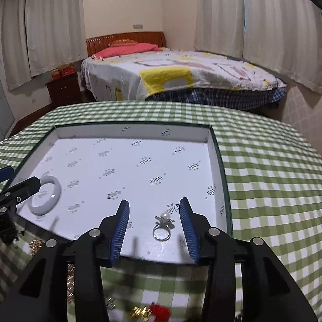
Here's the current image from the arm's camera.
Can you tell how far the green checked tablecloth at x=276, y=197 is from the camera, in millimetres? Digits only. 174
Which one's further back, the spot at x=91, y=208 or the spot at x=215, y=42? spot at x=215, y=42
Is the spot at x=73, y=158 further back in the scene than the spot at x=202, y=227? Yes
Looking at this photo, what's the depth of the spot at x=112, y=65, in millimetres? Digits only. 635
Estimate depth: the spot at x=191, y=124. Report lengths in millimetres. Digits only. 248
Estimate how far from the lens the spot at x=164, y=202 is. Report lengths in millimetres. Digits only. 180
